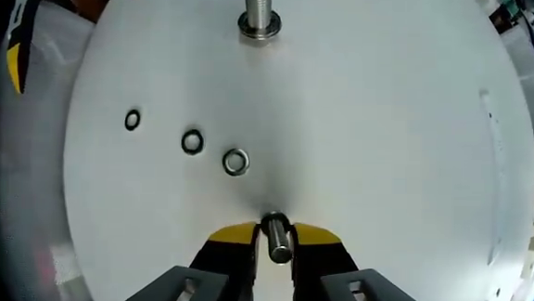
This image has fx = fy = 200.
the small washer at x=235, y=155 grip opening ... 1.8 cm
